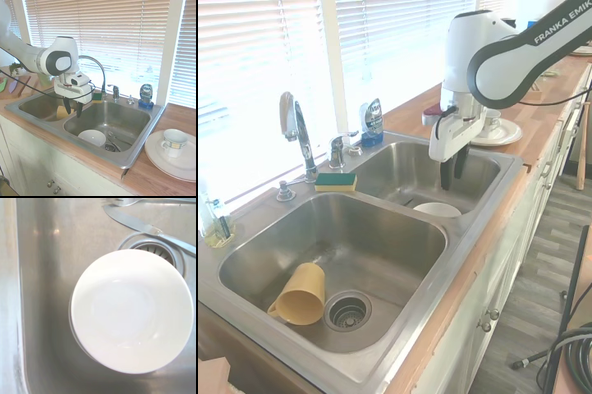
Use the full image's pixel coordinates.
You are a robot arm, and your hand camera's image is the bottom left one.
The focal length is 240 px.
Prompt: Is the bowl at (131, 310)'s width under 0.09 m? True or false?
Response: false

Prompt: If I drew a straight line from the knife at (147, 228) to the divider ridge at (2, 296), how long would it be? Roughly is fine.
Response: roughly 31 cm

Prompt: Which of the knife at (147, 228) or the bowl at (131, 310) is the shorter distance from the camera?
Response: the bowl

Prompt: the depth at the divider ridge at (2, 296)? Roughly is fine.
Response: roughly 22 cm

